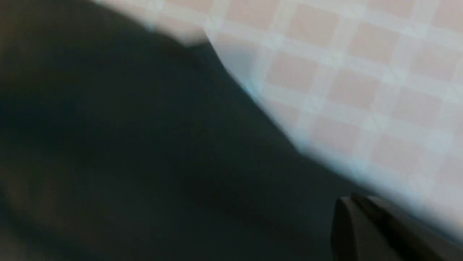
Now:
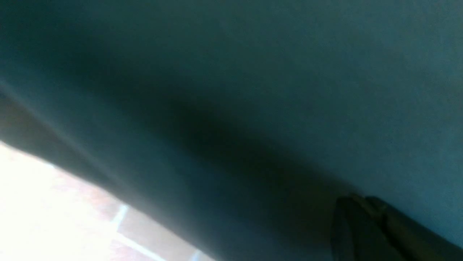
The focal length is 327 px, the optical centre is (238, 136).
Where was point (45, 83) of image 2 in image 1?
out of view
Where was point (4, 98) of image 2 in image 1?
out of view
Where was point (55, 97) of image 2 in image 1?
out of view
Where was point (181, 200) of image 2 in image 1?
out of view
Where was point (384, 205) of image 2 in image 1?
on the gripper
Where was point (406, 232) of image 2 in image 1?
on the gripper
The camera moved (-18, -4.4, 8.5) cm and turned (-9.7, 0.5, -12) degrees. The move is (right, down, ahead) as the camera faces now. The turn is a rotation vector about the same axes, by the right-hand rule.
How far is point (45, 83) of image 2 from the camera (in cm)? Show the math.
In image 1: out of view, so can't triangulate
Depth by eye ≈ 14.9 cm
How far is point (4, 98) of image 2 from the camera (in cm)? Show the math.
In image 1: out of view, so can't triangulate
Depth by eye ≈ 15.8 cm
